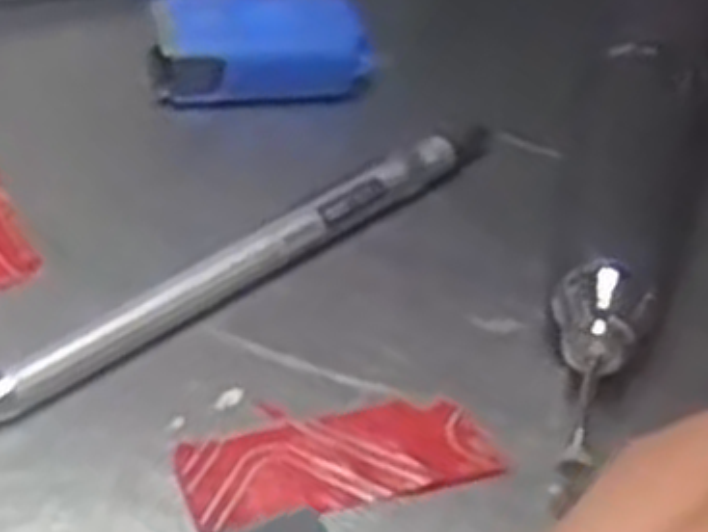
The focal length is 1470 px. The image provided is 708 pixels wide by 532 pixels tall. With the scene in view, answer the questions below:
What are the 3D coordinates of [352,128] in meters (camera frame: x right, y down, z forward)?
(-0.001, -0.030, 0.322)

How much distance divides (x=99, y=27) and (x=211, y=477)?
0.432 ft

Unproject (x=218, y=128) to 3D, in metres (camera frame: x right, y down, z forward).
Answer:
(-0.029, -0.029, 0.314)

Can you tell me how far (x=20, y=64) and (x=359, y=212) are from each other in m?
0.088

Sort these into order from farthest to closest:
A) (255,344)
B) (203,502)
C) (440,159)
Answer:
(440,159) > (255,344) > (203,502)

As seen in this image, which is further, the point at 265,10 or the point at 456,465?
the point at 265,10

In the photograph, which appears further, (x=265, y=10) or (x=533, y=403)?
(x=265, y=10)

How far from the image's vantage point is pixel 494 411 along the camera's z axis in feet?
0.877

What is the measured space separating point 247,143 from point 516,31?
69mm

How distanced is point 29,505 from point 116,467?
1.6 centimetres

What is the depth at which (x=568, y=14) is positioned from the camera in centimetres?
33.2

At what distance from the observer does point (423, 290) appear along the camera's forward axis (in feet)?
0.941

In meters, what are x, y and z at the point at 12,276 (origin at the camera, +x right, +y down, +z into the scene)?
(-0.064, 0.002, 0.270)

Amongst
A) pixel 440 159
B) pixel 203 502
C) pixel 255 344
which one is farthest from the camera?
pixel 440 159

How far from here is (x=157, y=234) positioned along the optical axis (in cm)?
28.8

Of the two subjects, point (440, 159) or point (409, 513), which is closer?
point (409, 513)

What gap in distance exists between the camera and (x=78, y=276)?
10.88 inches

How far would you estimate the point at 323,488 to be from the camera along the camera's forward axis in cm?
24.5

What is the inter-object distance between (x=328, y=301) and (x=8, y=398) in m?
0.067

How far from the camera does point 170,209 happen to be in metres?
0.294

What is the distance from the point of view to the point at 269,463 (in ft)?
0.813

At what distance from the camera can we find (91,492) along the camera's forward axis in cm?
23.9

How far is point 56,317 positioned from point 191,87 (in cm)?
7.1
